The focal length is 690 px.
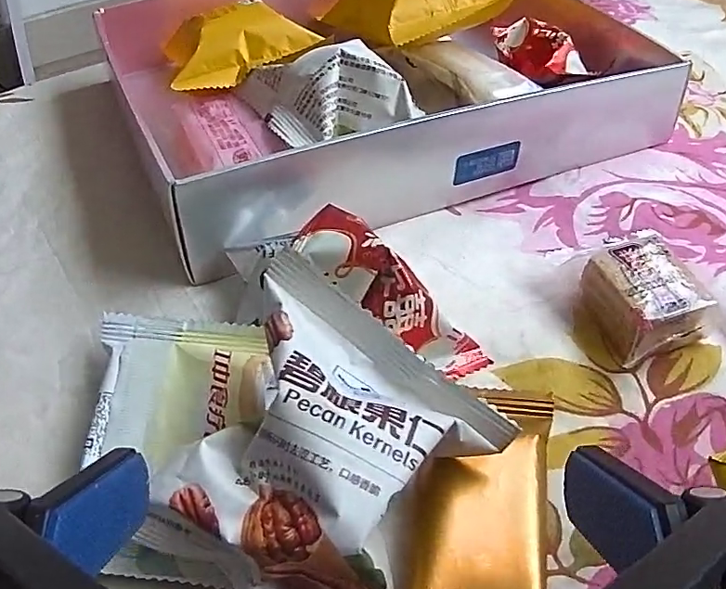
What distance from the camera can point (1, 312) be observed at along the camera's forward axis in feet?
0.782

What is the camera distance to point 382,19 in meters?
0.336

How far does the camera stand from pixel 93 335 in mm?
233

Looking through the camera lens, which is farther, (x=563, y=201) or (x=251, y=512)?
(x=563, y=201)

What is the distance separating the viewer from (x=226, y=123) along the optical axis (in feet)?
0.925

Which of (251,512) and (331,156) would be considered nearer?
(251,512)

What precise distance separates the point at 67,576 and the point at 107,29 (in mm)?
355

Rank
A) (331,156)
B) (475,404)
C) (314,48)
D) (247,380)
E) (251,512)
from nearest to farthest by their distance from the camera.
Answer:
(251,512) < (475,404) < (247,380) < (331,156) < (314,48)

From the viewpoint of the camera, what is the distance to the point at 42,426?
0.666 ft

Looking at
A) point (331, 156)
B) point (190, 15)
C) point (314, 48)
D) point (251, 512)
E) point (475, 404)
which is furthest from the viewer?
point (190, 15)

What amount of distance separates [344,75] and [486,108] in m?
0.061

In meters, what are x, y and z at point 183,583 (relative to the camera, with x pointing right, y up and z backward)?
(-0.047, -0.077, -0.168)

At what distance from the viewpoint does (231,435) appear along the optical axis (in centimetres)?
16.0

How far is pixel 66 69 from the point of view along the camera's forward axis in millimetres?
1119

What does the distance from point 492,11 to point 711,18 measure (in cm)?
30.2

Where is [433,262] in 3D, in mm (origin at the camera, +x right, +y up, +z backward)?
(27, 12, -266)

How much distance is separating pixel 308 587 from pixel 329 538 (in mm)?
16

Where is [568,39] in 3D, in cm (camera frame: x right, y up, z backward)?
(10.9, 13.5, -33.9)

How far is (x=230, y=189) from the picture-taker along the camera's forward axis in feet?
0.764

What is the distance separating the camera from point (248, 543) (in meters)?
0.143

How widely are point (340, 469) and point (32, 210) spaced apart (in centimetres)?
21.0

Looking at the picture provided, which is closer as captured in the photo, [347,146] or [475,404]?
[475,404]
